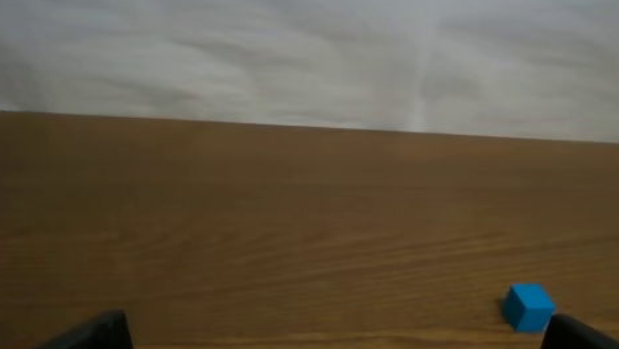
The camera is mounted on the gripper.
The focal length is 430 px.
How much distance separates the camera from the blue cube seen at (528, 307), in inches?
12.7 inches.
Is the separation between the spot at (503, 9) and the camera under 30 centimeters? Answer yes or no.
No.
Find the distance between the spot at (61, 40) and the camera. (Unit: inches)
21.7 inches.
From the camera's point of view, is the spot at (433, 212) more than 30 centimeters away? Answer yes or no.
Yes.
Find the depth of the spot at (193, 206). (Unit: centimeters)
44.0 centimeters.
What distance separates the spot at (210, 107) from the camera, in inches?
24.5 inches.
